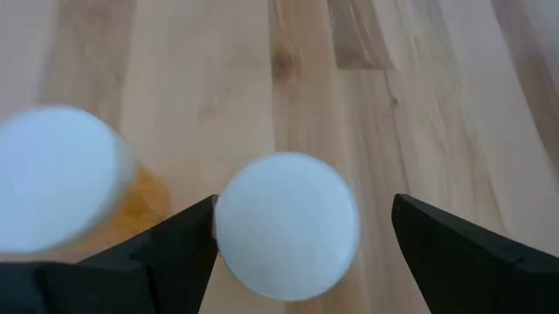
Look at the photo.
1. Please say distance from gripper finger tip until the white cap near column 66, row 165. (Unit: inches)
3.2
